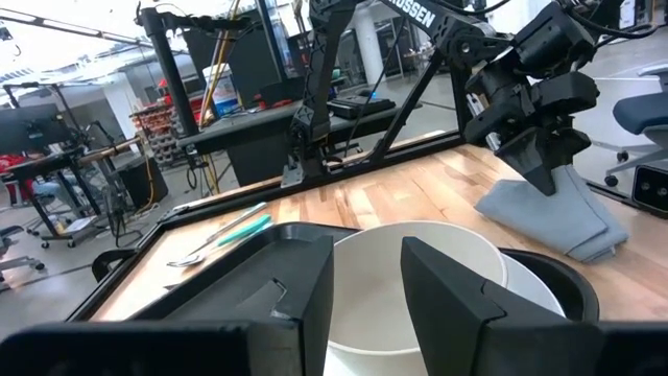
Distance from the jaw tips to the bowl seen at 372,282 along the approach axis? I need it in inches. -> 8 inches
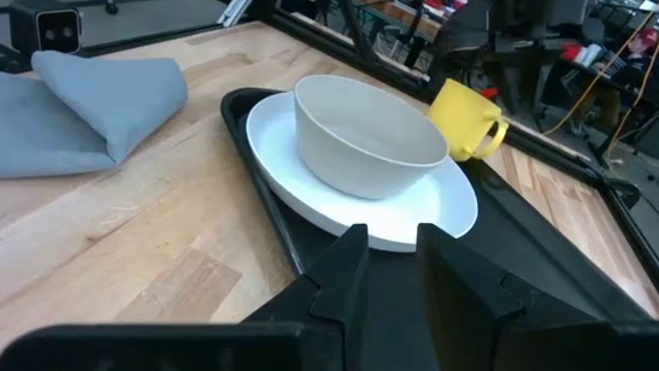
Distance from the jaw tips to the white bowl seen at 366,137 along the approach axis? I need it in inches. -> 15 inches
